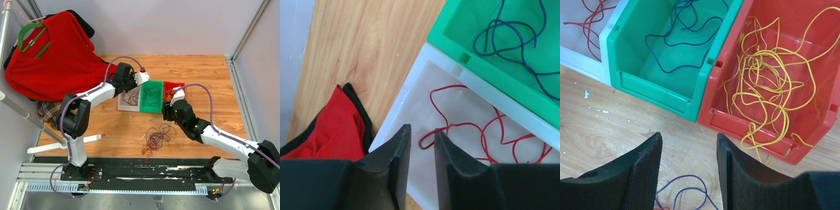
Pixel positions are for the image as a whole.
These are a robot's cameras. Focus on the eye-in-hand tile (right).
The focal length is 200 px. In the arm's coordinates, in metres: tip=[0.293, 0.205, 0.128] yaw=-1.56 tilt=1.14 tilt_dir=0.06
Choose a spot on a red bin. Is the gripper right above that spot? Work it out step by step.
Red bin: pixel (824, 117)
Going straight down, the gripper lands at: (701, 150)
Error right in the picture: about 0.116 m
Error up in the picture: about 0.023 m
Picture right, in the arm's axes = (cos(yaw), sin(yaw)) = (cos(-1.56), sin(-1.56)) = (0.011, -1.000)
Picture up, in the arm's axes = (-sin(yaw), cos(yaw)) = (1.000, 0.011)
Move = error right * picture right + error up * picture up = 0.116 * (0.011, -1.000) + 0.023 * (1.000, 0.011) = (0.024, -0.116) m
Target = tip + move = (0.293, 0.205) + (0.024, -0.116) = (0.317, 0.089) m
Distance to move = sqrt(0.024^2 + (-0.116)^2) = 0.118 m
Lined up (within 0.02 m)? 0.118 >= 0.02, so no
